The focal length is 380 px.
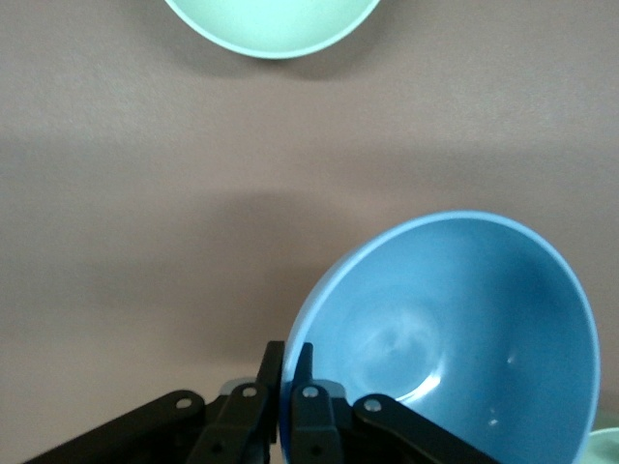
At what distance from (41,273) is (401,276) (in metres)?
0.257

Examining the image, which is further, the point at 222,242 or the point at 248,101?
the point at 222,242

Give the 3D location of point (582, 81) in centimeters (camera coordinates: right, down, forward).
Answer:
(19.0, -10.9, 26.1)

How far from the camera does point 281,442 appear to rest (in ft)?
0.403

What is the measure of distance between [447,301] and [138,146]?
21.8cm

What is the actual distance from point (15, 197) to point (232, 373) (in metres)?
0.202

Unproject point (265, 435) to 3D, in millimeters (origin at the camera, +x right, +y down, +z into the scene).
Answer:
(-14, 60, 112)

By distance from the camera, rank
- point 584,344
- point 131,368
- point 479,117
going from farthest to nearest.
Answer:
point 131,368, point 479,117, point 584,344

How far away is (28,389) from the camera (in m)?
0.296

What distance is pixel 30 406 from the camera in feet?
0.984

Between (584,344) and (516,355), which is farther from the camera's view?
(516,355)

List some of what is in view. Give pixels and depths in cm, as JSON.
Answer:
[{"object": "blue bowl", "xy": [455, 330], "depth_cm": 19.6}]

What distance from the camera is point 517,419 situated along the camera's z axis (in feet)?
0.591

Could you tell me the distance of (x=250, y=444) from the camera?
0.091 meters

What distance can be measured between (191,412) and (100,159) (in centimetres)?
21.0

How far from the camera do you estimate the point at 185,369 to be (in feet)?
0.987

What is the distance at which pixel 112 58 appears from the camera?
238mm

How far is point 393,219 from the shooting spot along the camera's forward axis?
0.279m
